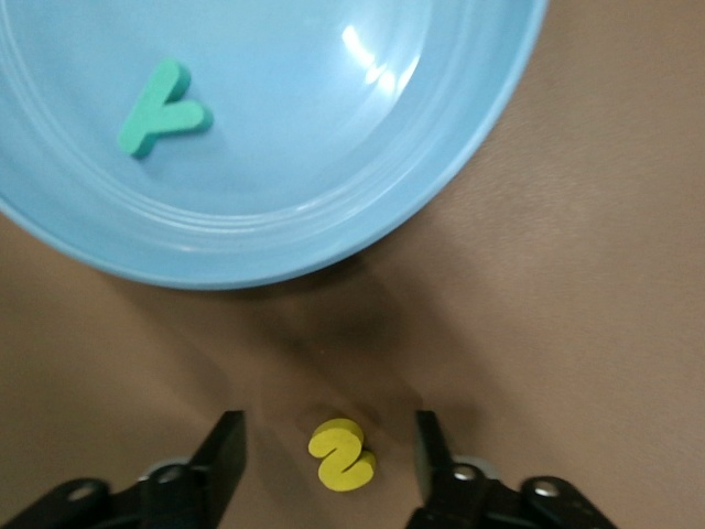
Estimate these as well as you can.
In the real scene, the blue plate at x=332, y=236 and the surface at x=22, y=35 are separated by 4.9 inches, point to point.
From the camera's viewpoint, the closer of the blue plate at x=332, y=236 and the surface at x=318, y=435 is the blue plate at x=332, y=236.
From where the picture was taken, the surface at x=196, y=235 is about 5.6 inches away.
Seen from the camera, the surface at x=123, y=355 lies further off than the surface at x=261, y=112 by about 0.9 inches.
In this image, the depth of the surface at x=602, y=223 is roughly 5.6 inches.
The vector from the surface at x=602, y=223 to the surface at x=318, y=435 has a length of 4.8 inches.
